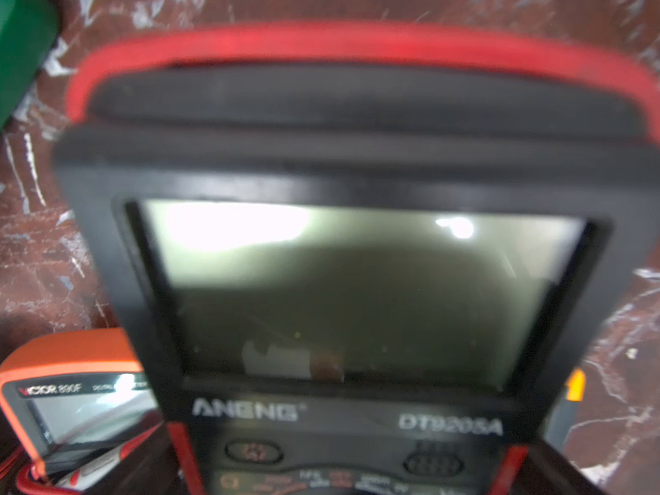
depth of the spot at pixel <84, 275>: 0.160 meters
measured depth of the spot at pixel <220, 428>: 0.061 meters
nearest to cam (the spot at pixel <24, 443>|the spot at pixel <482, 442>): the spot at pixel <482, 442>
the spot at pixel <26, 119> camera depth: 0.139 meters
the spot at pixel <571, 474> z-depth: 0.054 meters
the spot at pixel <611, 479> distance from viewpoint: 0.197 meters
